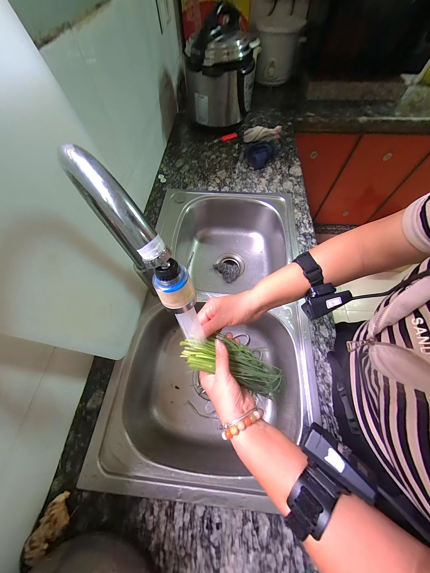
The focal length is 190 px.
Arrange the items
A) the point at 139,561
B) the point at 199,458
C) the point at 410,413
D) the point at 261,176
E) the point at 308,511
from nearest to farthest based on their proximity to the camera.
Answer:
the point at 410,413 < the point at 308,511 < the point at 139,561 < the point at 199,458 < the point at 261,176

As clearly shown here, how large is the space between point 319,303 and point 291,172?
0.608 m

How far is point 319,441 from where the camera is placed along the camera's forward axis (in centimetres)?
22.1

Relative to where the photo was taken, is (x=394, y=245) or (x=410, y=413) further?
(x=394, y=245)

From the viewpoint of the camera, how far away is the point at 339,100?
85.6 centimetres

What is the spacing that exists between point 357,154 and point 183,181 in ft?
3.183

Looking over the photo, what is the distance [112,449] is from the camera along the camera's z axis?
34.2 cm

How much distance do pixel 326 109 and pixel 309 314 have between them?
3.473 ft

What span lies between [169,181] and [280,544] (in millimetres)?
902

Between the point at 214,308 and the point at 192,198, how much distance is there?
46.2 centimetres

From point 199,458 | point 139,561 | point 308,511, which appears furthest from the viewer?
point 199,458

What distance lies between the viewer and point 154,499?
31.5 centimetres

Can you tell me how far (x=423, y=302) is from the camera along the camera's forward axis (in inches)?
6.65

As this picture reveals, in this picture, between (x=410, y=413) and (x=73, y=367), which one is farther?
(x=73, y=367)

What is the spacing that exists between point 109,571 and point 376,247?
0.589 metres

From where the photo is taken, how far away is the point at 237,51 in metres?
0.597

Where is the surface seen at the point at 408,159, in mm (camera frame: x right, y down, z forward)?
(1032, -682, 1015)

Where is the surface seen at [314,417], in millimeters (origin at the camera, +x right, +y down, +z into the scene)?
(190, 249, 362)

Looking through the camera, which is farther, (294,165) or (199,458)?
(294,165)

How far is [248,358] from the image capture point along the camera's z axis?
33.6cm

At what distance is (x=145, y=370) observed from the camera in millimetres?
524

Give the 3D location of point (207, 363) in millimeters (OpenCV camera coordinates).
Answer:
(-11, 122, 301)

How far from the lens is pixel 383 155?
3.306ft
